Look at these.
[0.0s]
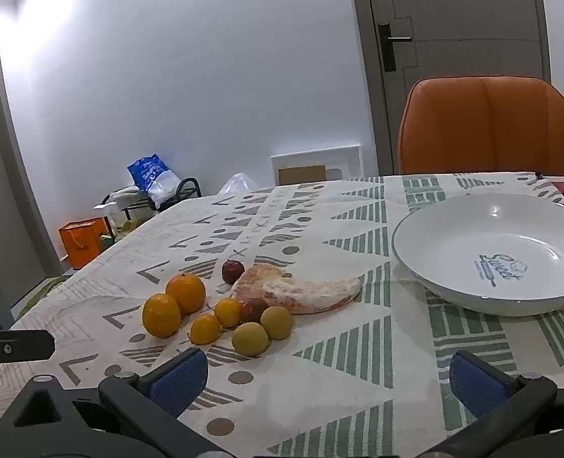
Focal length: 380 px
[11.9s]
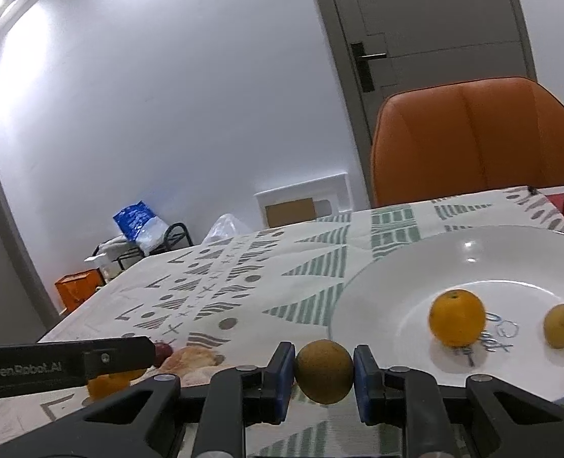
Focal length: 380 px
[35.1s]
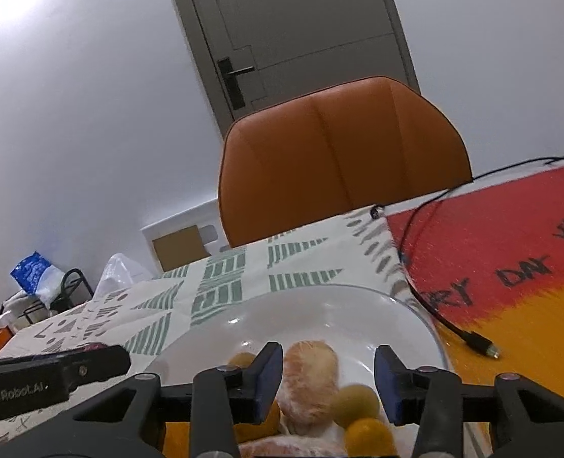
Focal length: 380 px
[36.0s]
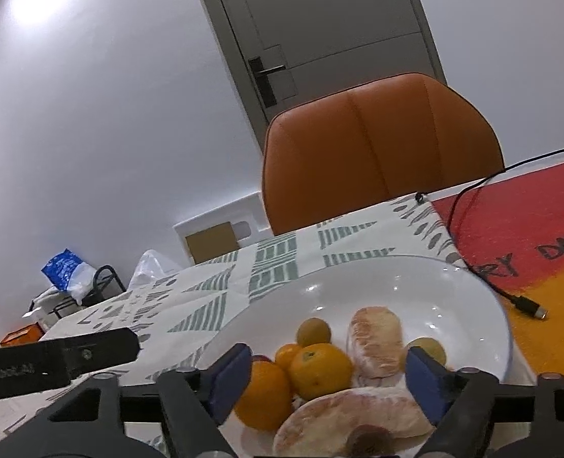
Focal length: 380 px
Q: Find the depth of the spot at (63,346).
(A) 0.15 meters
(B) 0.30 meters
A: A
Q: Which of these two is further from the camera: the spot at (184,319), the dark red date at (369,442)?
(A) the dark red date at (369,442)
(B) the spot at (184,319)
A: B
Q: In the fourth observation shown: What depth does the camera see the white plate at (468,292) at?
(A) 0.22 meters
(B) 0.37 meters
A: A
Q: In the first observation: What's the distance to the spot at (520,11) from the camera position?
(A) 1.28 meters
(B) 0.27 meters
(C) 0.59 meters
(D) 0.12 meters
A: A
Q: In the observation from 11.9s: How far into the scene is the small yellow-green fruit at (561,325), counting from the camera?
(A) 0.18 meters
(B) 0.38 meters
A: A
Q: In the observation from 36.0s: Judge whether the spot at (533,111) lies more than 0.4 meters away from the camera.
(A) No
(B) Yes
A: B
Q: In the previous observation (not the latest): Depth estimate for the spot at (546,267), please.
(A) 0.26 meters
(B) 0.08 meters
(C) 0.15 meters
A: A
